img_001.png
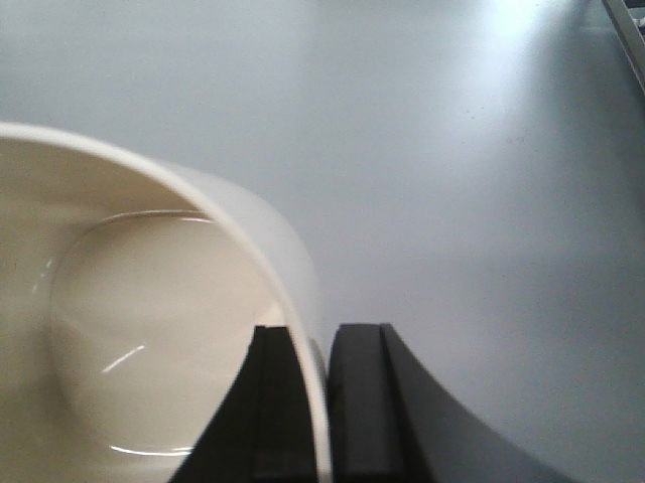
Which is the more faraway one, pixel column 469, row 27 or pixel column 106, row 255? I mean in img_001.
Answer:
pixel column 469, row 27
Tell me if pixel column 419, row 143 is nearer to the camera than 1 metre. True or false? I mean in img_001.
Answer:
false
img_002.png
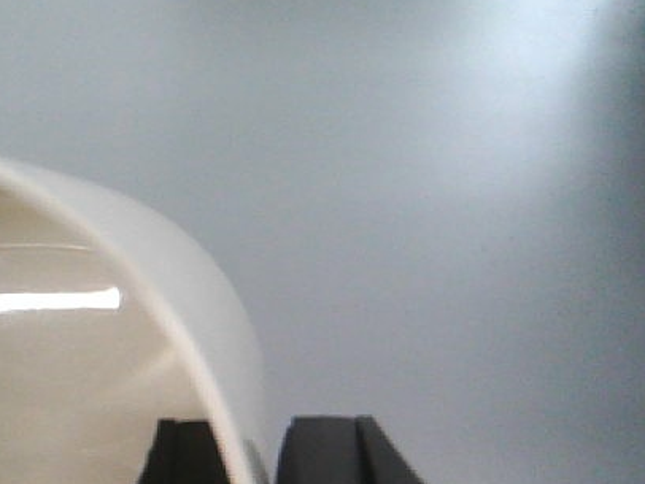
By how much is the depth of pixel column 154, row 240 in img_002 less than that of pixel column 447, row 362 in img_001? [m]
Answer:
0.94 metres
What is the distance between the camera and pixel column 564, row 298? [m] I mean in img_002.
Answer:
1.29 metres
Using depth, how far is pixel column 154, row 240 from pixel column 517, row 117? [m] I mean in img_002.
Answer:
1.38 metres
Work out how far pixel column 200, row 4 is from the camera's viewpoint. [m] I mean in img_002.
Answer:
1.52 metres
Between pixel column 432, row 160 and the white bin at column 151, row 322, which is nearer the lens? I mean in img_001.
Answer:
the white bin at column 151, row 322
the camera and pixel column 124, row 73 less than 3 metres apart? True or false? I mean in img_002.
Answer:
true
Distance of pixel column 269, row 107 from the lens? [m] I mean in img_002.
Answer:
1.46 metres
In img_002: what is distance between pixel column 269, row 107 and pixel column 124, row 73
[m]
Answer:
0.27 metres
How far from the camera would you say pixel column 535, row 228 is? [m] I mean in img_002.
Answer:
1.31 metres
